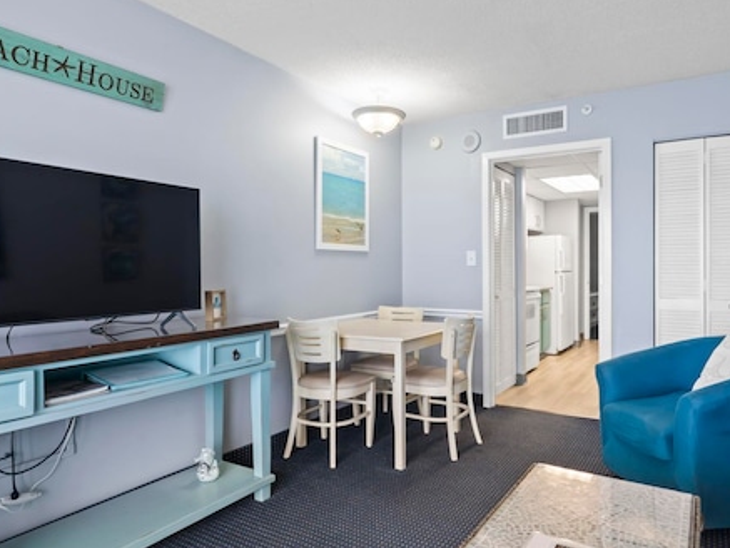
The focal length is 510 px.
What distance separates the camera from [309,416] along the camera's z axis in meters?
3.81

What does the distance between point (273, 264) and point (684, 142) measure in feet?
9.99

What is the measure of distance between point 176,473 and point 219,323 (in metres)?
0.86

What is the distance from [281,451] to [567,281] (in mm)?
5037

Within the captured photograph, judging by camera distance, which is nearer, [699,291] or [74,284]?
[74,284]

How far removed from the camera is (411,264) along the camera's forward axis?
4.75 metres

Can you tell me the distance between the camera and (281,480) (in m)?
2.94

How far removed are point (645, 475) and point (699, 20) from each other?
245cm

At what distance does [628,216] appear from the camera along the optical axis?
368 cm

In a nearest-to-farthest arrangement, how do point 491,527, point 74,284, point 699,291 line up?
point 491,527 < point 74,284 < point 699,291

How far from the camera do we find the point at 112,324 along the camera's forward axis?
2.52 metres

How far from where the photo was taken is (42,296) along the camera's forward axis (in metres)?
2.04

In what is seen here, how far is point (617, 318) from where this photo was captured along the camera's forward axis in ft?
12.2

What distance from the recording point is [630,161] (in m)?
3.66

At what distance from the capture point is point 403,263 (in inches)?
189

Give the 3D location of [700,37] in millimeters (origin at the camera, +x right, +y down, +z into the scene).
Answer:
(1980, -1394, 2812)

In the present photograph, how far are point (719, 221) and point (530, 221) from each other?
3.68 metres

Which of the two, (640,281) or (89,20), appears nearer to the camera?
(89,20)

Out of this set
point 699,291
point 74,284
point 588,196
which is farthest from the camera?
point 588,196

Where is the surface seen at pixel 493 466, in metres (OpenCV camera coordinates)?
(0.79, 1.17, 3.03)

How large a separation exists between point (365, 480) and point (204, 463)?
0.87m

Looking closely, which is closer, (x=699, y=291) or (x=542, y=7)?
(x=542, y=7)

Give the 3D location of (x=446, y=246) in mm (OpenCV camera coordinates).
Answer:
(752, -252, 4540)
